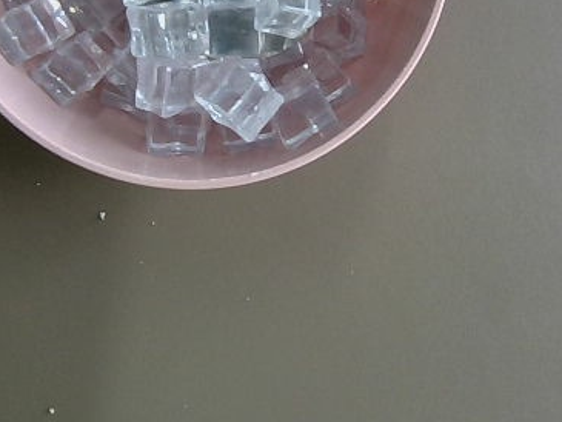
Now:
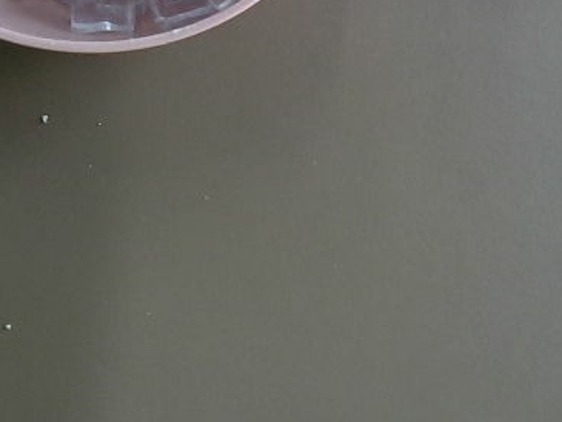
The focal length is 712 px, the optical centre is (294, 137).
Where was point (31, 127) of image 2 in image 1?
[89, 222]
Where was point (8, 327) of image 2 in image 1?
[52, 411]
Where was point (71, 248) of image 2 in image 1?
[117, 340]
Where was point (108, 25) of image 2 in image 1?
[178, 145]
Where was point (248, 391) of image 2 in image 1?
out of view
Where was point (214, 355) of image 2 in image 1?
out of view
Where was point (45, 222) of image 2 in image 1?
[95, 313]
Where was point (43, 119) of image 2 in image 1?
[101, 215]
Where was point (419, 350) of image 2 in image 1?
out of view
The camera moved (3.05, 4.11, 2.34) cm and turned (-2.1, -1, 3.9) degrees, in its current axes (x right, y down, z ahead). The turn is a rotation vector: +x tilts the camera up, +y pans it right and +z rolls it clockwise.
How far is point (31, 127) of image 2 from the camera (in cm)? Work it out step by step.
Match in image 1: (89, 222)
Lens distortion: small
Corrected for the turn = (89, 222) rotated by (2.1, 1, -3.9) degrees = (108, 208)
Parallax in y = 208 − 127 = 81 px
Pixels from centre = 208 − 137 = 71 px
Depth = (focal length × move down − pixels from centre × move ahead) ÷ parallax = (712 × 4.11 − 71 × 2.34) ÷ 81 = (2926.32 − 166.14) ÷ 81 = 2760.18 ÷ 81 = 34.1 cm
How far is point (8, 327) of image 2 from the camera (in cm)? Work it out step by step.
Match in image 1: (52, 411)
Lens distortion: small
Corrected for the turn = (52, 411) rotated by (2.1, 1, -3.9) degrees = (87, 395)
Parallax in x = 87 − 8 = 79 px
Pixels from centre = 87 − 294 = -207 px
Depth = (focal length × move right − pixels from centre × move ahead) ÷ parallax = (712 × 3.05 − (-207) × 2.34) ÷ 79 = (2171.6 − (-484.38)) ÷ 79 = 2655.98 ÷ 79 = 33.6 cm
